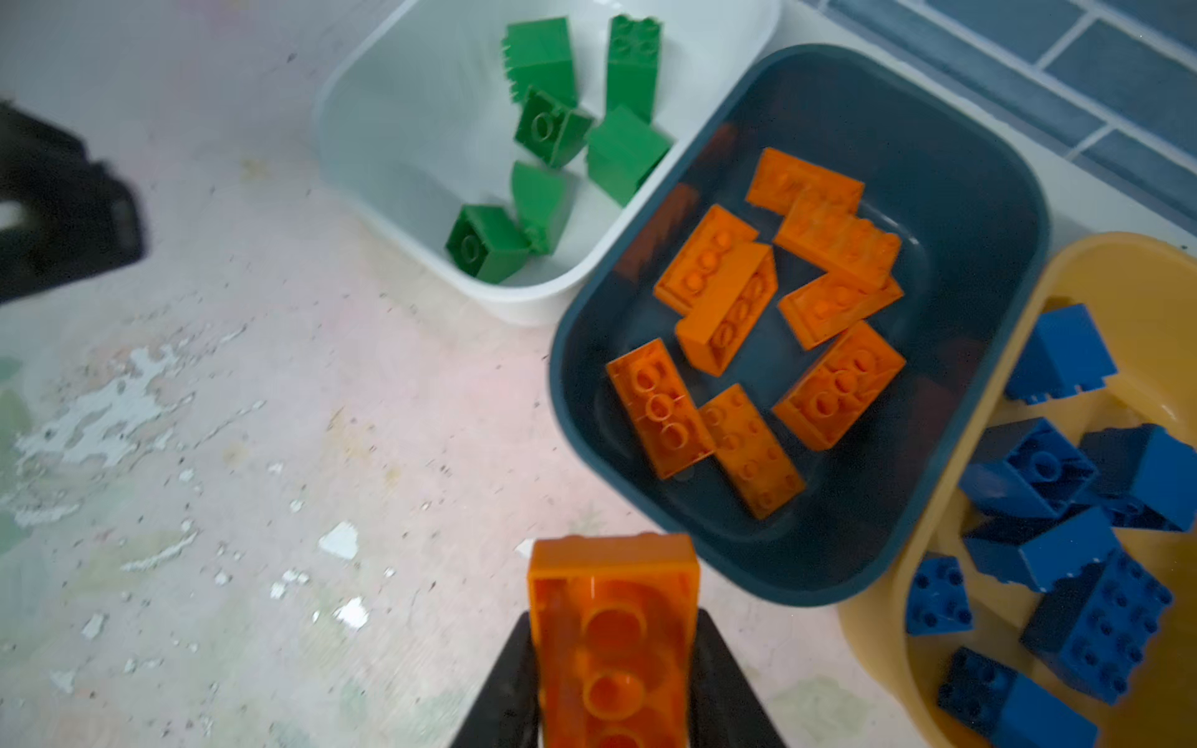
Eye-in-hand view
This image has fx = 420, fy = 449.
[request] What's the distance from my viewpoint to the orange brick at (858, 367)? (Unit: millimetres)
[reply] Approximately 234 mm
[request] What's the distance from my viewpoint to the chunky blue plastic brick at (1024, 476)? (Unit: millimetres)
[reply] Approximately 202 mm
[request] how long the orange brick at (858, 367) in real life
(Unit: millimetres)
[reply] Approximately 70 mm
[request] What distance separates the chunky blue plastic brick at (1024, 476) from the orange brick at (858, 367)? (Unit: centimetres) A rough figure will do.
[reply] Approximately 9 cm
